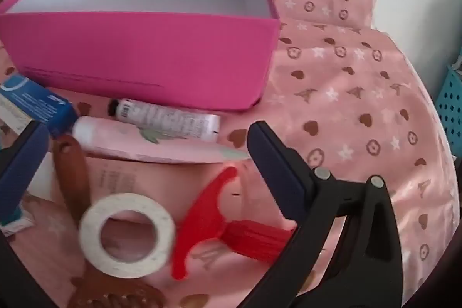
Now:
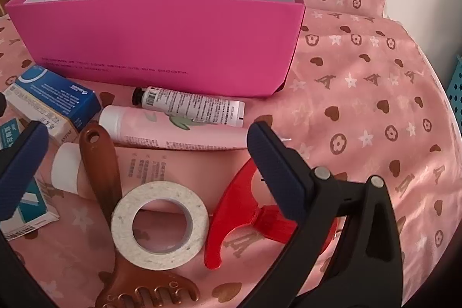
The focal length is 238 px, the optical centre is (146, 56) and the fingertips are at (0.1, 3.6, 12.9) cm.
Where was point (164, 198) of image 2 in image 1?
[131, 210]
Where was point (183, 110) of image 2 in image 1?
[156, 123]
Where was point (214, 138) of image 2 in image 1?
[184, 152]
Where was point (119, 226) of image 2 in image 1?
[87, 235]
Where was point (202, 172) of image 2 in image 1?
[170, 185]
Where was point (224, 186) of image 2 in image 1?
[192, 199]
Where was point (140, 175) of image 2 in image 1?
[110, 186]
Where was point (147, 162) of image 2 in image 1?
[118, 173]
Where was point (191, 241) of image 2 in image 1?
[157, 252]
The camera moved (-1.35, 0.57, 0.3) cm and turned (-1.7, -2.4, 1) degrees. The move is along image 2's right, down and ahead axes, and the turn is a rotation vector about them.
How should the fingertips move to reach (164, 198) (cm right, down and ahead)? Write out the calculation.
Same point in image 1: (131, 210)
Lens distortion: too large to triangulate
Depth by eye ~ 12.8 cm
Right of the camera ~ 1.1 cm
Down from the camera ~ 8.8 cm
Offset = (right, down, depth) - fingertips = (1.1, 8.8, 12.8) - (0.1, 3.6, 12.9) = (1.0, 5.2, -0.1) cm
Is that point where the fingertips would close? no
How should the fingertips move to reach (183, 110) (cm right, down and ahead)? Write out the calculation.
Same point in image 1: (156, 123)
Lens distortion: small
With the camera's turn undone = (156, 123) rotated by (1.7, 2.4, -1) degrees = (167, 115)
Disparity in x = 167 - 183 = -16 px
Pixels from centre = 167 - 146 = 21 px
Depth = (focal length * move right - pixels from centre * move ahead) / disparity = (238 * (-1.35) - 21 * 0.3) / (-16) = (-321.3 - 6.3) / (-16) = -327.6 / (-16) = 20.5 cm
Right of the camera ~ 3.2 cm
Down from the camera ~ 4.8 cm
Offset = (right, down, depth) - fingertips = (3.2, 4.8, 20.5) - (0.1, 3.6, 12.9) = (3.1, 1.2, 7.6) cm
Is that point where the fingertips would close? no
